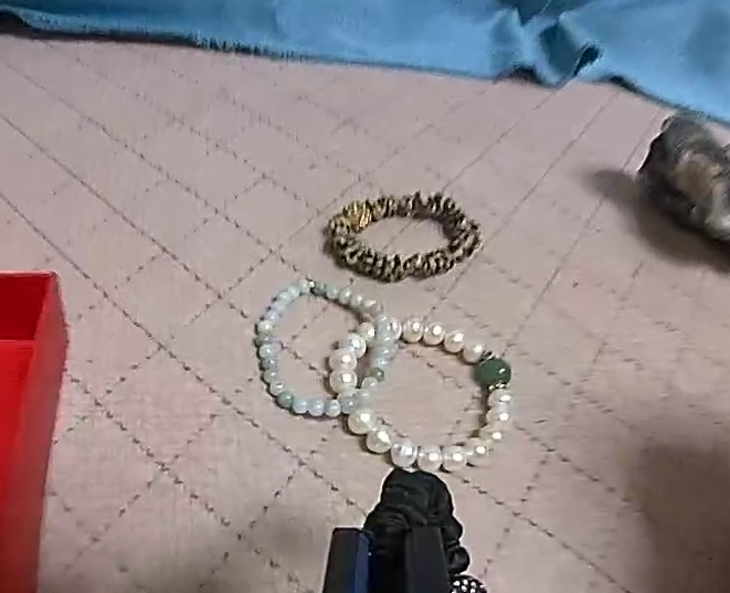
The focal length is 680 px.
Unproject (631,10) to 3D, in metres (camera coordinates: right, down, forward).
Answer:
(0.216, -0.243, 0.499)

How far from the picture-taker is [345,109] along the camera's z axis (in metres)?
0.375

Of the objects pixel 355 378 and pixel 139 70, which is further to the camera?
pixel 139 70

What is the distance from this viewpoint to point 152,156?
320mm

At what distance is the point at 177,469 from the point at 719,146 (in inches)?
11.77

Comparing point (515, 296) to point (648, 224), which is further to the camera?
point (648, 224)

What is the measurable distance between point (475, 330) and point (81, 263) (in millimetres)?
166

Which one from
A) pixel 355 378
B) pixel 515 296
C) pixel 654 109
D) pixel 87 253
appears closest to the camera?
pixel 355 378

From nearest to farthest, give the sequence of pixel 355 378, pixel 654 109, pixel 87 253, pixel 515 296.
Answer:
pixel 355 378, pixel 87 253, pixel 515 296, pixel 654 109

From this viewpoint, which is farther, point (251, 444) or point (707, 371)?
point (707, 371)

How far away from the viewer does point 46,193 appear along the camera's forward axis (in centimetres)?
29.1

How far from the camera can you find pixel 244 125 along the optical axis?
348mm

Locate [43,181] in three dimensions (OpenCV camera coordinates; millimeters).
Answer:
(-153, -58, 297)

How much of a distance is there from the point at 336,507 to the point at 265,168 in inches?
7.01

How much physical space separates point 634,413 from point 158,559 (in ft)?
0.622

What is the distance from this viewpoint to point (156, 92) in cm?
36.3

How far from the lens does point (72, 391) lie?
222mm

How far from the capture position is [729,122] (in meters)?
0.470

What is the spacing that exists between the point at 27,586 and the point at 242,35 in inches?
14.03

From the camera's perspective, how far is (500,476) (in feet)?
0.747

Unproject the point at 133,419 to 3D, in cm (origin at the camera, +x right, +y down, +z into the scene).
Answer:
(-7.9, 4.0, 21.9)

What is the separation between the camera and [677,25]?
19.43 inches

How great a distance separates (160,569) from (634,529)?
16.2cm
